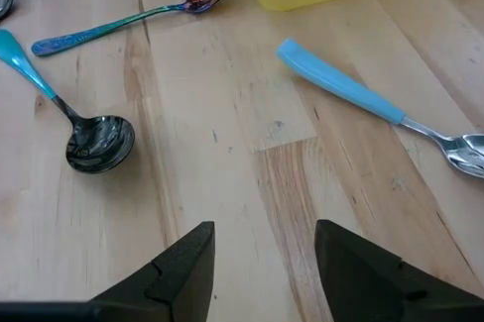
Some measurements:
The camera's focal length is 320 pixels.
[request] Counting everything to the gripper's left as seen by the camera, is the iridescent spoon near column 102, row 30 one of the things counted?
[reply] yes
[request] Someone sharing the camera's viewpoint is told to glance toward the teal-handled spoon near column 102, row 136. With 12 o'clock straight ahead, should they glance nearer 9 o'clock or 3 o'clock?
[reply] 9 o'clock
